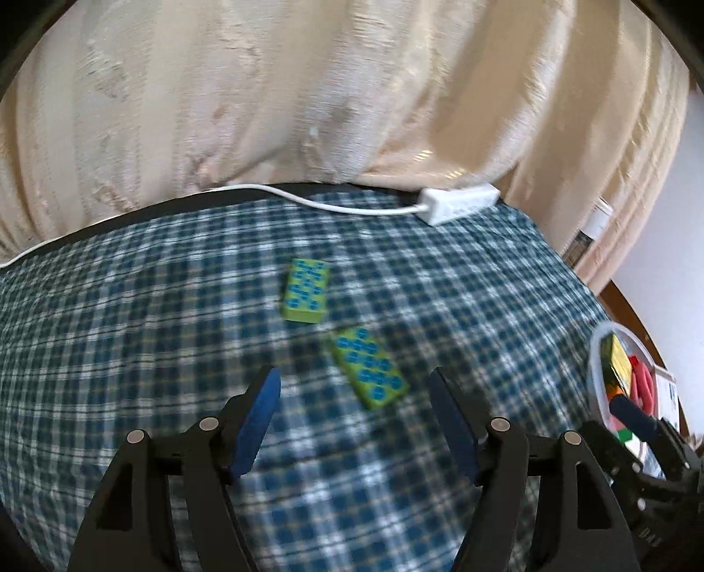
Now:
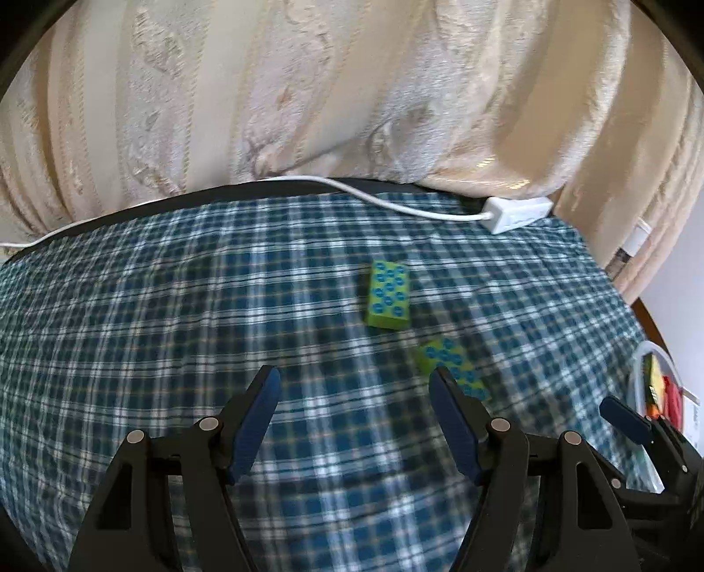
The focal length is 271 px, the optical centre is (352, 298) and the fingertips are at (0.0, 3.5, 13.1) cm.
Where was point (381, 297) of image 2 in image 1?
[298, 293]
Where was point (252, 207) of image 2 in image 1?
[195, 218]
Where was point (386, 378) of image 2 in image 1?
[301, 369]
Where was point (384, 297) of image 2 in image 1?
[301, 292]
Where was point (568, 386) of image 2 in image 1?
[510, 373]
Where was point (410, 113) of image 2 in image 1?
[332, 114]
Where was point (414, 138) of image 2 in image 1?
[339, 138]
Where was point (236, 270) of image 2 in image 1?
[176, 277]
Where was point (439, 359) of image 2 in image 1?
[351, 349]
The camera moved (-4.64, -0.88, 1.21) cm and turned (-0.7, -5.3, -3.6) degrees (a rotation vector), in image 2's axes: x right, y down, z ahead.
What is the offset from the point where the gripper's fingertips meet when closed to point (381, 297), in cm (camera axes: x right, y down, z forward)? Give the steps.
In image 1: (298, 293)
Lens distortion: small
Corrected for the turn = (298, 293) rotated by (0.7, 5.3, 3.6) degrees = (324, 287)
Shift in x = 324 − 381 = -57 px
Pixels from centre = 324 − 352 = -28 px
Depth = (focal length × move right − pixels from centre × move ahead) / shift = (271 × (-4.64) − (-28) × 1.21) / (-57) = (-1257.44 − (-33.88)) / (-57) = -1223.56 / (-57) = 21.5 cm
Right of the camera = (x − centre x) × depth / focal length = (381 − 352) × 21.5 / 271 = 2.3 cm
Down from the camera = (y − centre y) × depth / focal length = (297 − 298) × 21.5 / 271 = -0.1 cm
From the fingertips = (right, down, depth) − fingertips = (2.3, -0.1, 21.5) − (0.0, 3.5, 13.1) = (2.3, -3.6, 8.4) cm
Between the fingers? no
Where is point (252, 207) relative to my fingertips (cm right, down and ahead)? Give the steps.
In image 1: (195, 218)
Lens distortion: too large to triangulate
Depth by eye ≈ 29.8 cm
Right of the camera ≈ -12.1 cm
Down from the camera ≈ -10.9 cm
From the fingertips = (right, down, depth) − fingertips = (-12.1, -10.9, 29.8) − (0.0, 3.5, 13.1) = (-12.1, -14.4, 16.7) cm
Between the fingers? no
